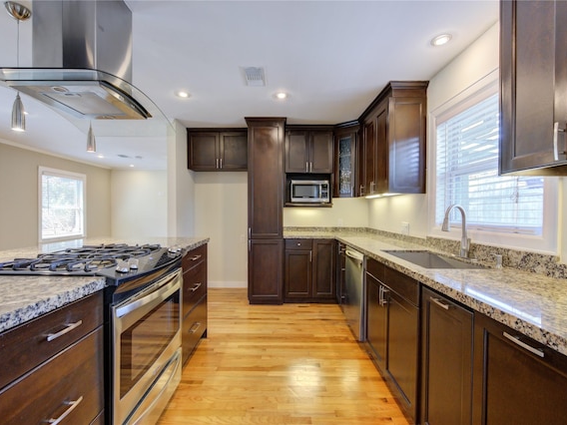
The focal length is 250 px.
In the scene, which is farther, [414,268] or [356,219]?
[356,219]

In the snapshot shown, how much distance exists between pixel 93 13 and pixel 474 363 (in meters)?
2.48

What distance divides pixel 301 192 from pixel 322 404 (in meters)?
2.61

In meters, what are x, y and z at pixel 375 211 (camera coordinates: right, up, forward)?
(1.33, 0.02, 3.71)

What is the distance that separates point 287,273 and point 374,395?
6.28 ft

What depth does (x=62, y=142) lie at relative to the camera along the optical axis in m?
4.46

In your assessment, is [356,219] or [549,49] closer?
[549,49]

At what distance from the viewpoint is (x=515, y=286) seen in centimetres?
119

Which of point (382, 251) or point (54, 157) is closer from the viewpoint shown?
point (382, 251)

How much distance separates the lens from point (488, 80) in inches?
69.4

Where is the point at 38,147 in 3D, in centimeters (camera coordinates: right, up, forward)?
(-477, 127, 483)

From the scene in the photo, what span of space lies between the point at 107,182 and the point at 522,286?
8.71 m

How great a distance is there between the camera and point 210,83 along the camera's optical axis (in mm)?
2467

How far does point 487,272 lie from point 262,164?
8.90 feet

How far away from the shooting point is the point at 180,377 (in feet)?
6.10

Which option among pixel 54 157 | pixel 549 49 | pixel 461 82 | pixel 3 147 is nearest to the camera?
pixel 549 49

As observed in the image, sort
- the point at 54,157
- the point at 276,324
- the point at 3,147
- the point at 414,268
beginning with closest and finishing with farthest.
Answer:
the point at 414,268, the point at 276,324, the point at 3,147, the point at 54,157

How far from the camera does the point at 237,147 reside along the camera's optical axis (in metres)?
3.89

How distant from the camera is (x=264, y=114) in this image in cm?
332

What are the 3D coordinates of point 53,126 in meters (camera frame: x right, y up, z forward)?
(-3.36, 1.26, 3.63)

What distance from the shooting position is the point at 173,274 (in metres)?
1.68

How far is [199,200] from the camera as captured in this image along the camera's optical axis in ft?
13.9

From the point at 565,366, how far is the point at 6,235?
693 cm
